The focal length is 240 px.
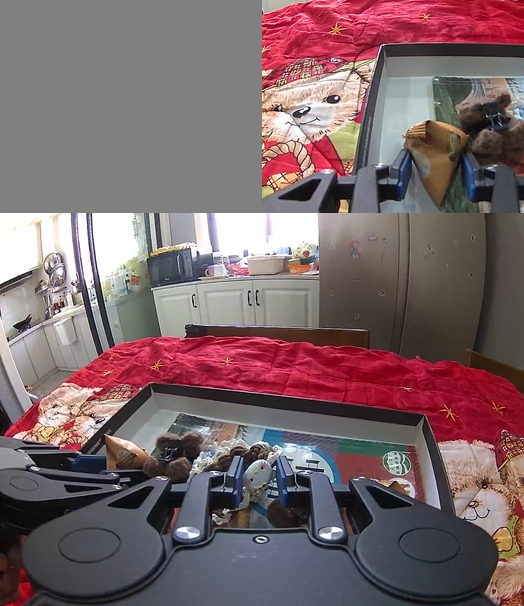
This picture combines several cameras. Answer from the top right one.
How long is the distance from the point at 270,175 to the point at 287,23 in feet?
0.968

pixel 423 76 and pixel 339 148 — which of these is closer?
pixel 339 148

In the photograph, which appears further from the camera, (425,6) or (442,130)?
(425,6)

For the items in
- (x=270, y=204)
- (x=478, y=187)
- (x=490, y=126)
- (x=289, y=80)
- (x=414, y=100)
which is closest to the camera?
(x=270, y=204)

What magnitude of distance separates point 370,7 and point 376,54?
141mm

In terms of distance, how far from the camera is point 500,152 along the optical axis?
0.155 metres

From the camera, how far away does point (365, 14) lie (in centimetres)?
36.4

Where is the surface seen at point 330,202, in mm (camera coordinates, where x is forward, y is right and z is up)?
(86, -25, -36)

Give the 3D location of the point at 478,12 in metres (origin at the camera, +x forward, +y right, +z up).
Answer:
(0.347, 0.133, 0.150)

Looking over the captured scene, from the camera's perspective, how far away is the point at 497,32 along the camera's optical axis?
301 millimetres

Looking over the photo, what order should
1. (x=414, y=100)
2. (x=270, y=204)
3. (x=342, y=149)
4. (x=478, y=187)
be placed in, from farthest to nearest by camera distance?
(x=414, y=100)
(x=342, y=149)
(x=478, y=187)
(x=270, y=204)

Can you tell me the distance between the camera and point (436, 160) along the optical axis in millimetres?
134

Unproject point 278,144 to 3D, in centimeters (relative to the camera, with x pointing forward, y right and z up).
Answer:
(20.7, -10.8, -3.5)

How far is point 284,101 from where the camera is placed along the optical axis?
248 mm

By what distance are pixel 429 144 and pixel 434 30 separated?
0.222m

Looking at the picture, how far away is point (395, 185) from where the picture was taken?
106mm

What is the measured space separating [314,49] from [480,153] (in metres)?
0.254

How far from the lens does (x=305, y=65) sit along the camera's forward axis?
0.948ft

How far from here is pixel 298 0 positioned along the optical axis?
1584 mm

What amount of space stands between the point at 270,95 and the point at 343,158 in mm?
135

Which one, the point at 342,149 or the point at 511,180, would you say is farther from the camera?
the point at 342,149

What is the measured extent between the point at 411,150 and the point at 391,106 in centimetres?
8.5

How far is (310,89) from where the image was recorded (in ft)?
0.838
